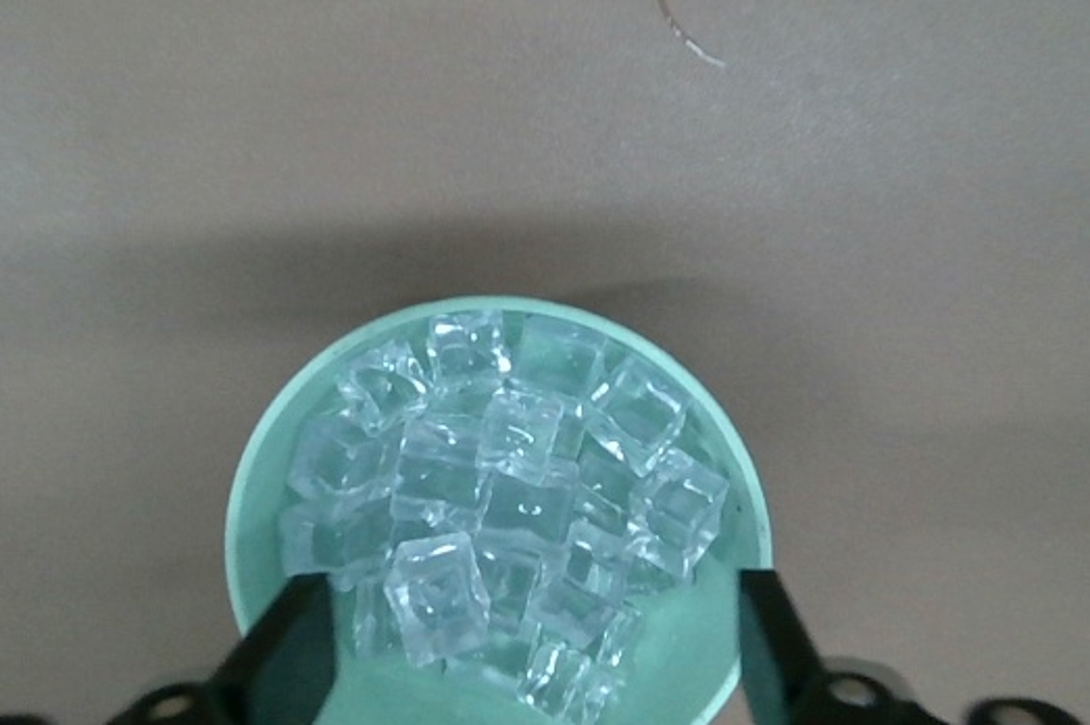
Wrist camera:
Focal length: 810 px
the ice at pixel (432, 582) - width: 25 mm
